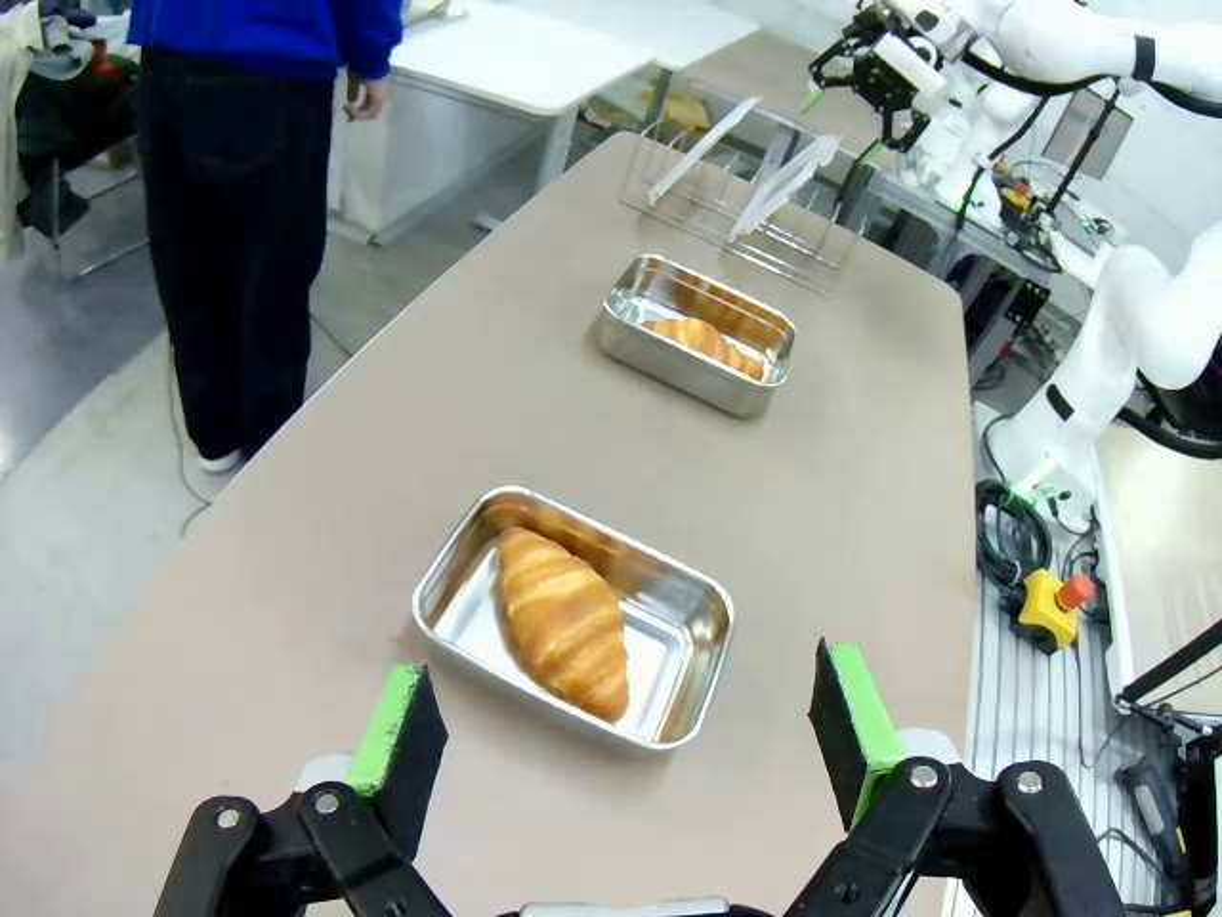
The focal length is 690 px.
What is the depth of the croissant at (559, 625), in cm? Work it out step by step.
Physical size: about 7.2 cm
Endpoints: (510, 636), (620, 612)
Size in pixels = sqrt((620 - 510)^2 + (636 - 612)^2) = 113 px
Distance from the camera = focal length * physical size / size in pixels = 690 * 7.2 / 113 = 44.0 cm
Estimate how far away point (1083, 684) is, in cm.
73.3
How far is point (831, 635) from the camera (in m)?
0.519
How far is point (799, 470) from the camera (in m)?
0.627
